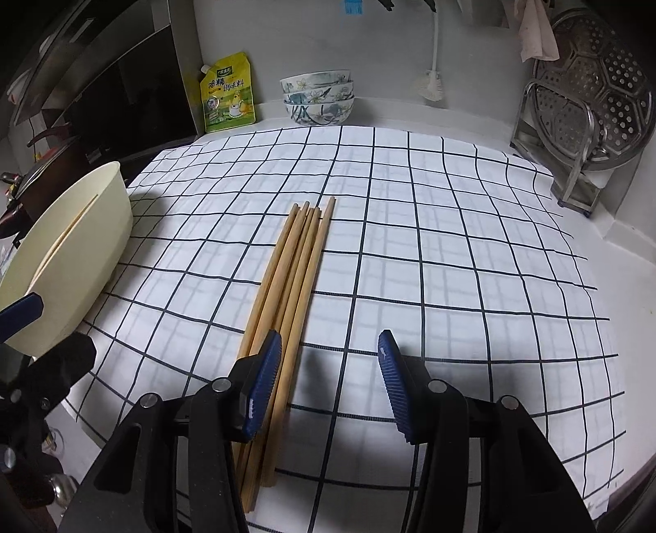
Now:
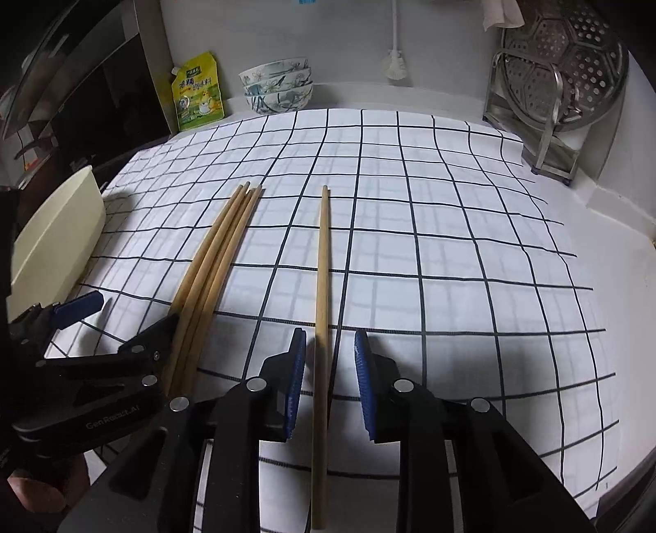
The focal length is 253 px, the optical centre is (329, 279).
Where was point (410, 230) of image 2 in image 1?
[470, 265]
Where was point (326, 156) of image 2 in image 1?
[377, 178]
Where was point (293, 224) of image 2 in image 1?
[364, 251]
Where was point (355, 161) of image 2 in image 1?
[404, 187]
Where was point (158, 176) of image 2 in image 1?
[191, 179]
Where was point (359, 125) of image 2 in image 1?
[405, 148]
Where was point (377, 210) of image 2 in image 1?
[440, 242]
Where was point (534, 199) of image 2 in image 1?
[564, 235]
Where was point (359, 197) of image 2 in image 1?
[421, 227]
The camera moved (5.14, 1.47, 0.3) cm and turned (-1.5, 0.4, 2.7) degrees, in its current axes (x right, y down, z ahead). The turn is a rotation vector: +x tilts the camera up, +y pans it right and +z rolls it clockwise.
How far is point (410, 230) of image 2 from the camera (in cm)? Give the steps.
Same point in image 1: (470, 265)
Lens distortion: too large to triangulate
Estimated depth ~ 17.6 cm
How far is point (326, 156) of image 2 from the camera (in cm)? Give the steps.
Same point in image 1: (377, 178)
Lens distortion: too large to triangulate
Estimated depth ~ 25.2 cm
